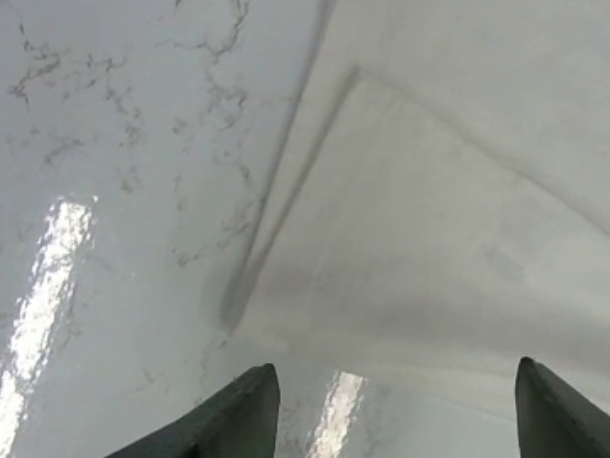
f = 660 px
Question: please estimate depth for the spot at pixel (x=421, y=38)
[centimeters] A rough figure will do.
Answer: About 33 cm.

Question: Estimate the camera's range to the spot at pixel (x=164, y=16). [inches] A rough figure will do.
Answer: About 12 in.

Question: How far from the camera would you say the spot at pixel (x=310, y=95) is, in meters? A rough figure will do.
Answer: About 0.32 m.

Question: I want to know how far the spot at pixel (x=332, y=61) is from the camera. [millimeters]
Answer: About 323 mm.

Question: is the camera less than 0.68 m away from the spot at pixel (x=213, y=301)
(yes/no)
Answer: Yes.

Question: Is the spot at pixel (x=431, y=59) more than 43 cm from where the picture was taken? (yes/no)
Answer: No.

